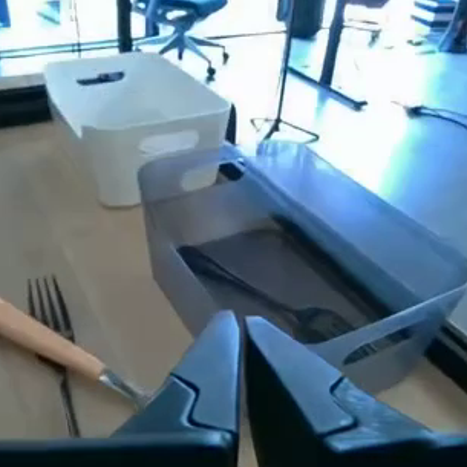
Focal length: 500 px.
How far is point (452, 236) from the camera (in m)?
1.985
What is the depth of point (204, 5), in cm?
313.8
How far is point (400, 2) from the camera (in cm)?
399.6
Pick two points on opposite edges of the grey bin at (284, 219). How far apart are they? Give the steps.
Physical size ≈ 21.6 cm
Edge pixels: (144, 165), (420, 358)
Size in pixels = √((420 − 144)² + (358 − 165)²) = 337 px
